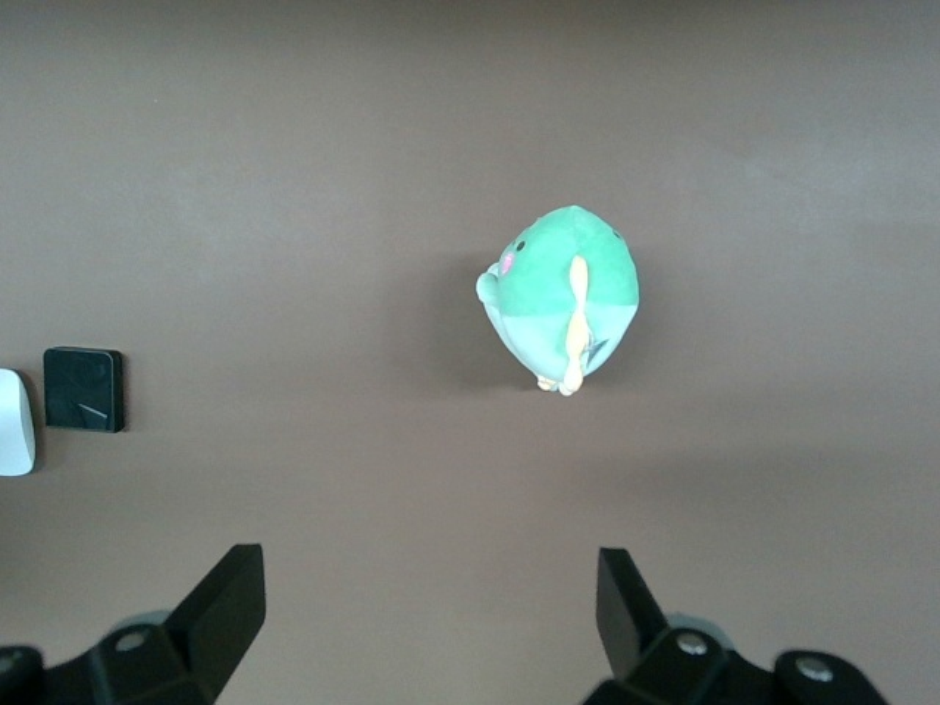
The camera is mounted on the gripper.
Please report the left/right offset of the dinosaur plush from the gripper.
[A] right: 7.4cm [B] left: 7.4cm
A
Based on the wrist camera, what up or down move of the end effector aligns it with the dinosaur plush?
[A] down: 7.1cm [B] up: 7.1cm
B
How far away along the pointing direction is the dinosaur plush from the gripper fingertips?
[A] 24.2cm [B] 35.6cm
A
